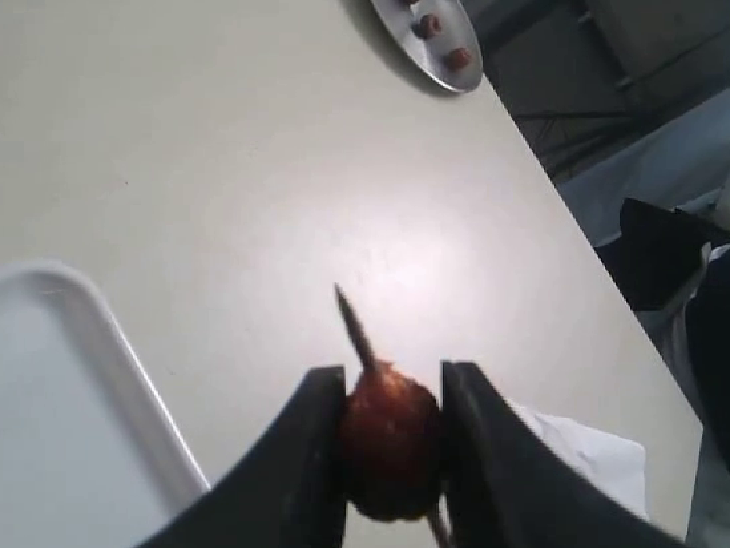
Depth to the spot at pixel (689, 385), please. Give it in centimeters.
About 106.5 cm
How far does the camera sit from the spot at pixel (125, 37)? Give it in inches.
About 16.0 in
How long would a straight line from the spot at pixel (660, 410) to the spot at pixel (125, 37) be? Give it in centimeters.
About 65.1 cm
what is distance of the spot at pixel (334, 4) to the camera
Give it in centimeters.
About 59.3 cm
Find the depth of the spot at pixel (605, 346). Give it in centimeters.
About 70.5 cm
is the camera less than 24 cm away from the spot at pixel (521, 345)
No
